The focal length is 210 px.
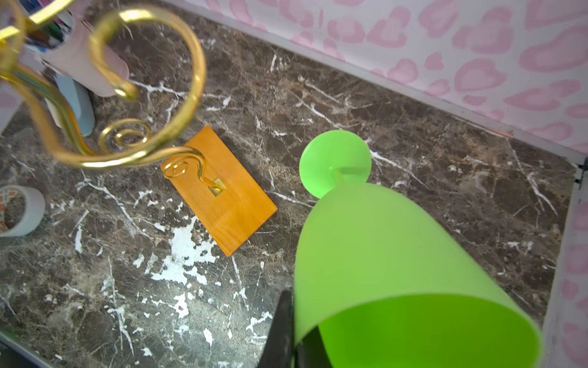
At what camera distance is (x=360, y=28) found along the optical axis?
38.3 centimetres

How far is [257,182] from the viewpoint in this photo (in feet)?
1.330

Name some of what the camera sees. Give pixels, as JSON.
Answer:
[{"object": "glass", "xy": [381, 248]}]

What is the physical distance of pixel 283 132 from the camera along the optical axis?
422 millimetres

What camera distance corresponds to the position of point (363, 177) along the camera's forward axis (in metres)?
0.216

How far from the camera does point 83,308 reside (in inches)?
14.84

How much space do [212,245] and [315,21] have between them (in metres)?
0.456

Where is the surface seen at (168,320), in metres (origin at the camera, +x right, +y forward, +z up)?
(-0.222, 0.368, -0.226)

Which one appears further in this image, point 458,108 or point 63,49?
point 458,108

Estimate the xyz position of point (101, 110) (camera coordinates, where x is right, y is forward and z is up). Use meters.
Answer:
(-0.413, 0.446, 0.151)

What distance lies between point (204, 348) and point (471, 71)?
656mm

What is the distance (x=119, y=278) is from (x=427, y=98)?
0.694 m

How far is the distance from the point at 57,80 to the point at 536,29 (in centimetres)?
82.9

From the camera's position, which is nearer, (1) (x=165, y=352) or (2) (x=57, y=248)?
(1) (x=165, y=352)

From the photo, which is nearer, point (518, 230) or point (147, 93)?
point (518, 230)

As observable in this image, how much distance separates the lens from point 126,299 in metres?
0.377

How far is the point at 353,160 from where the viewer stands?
0.210 meters

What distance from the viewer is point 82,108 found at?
415 mm
